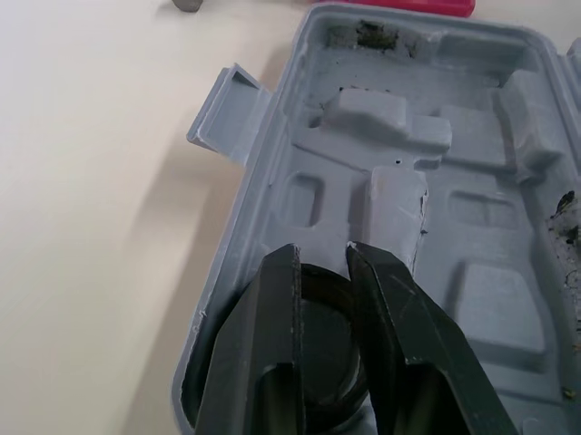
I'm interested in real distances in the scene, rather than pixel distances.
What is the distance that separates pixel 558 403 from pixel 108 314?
130 mm

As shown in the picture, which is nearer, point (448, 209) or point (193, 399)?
point (193, 399)

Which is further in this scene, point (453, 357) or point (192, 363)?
point (192, 363)

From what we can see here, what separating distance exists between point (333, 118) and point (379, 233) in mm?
58

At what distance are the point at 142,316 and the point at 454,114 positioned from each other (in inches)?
5.75

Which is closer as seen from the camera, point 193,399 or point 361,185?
point 193,399

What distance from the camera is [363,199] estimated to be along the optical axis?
0.129m

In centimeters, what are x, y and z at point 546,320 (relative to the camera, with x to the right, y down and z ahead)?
(7.6, 3.1, 10.7)

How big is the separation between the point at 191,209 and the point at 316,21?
4.42 inches

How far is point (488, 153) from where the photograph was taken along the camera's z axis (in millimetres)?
144

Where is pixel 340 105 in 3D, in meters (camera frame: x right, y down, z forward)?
(0.019, -0.044, 0.141)

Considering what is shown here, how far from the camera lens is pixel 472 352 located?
0.200 feet

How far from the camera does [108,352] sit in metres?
0.102

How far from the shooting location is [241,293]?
100 millimetres

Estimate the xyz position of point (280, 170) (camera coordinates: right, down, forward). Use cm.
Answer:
(-0.4, -1.7, 13.2)

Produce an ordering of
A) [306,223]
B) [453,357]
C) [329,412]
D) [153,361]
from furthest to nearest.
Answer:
[306,223]
[153,361]
[329,412]
[453,357]

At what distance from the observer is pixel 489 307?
10.7 centimetres

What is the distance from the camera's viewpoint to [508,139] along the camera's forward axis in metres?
0.148

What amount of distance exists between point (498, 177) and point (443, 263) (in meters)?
0.049

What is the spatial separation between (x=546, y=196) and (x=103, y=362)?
15.8cm

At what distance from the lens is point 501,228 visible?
0.420 ft

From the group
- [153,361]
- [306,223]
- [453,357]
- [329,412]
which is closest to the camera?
[453,357]

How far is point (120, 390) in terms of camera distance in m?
0.096
